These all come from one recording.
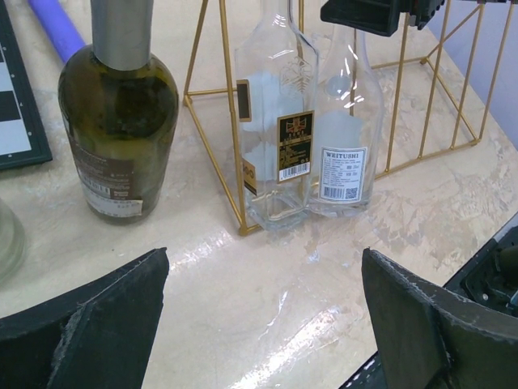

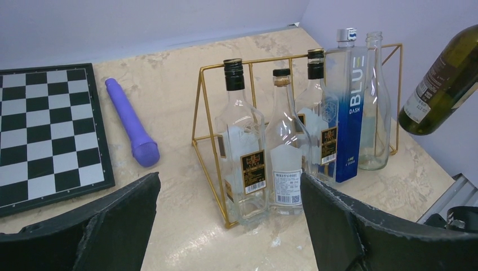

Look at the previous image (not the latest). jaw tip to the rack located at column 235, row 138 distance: 22 centimeters.
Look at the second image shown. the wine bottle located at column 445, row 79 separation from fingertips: 44 centimeters.
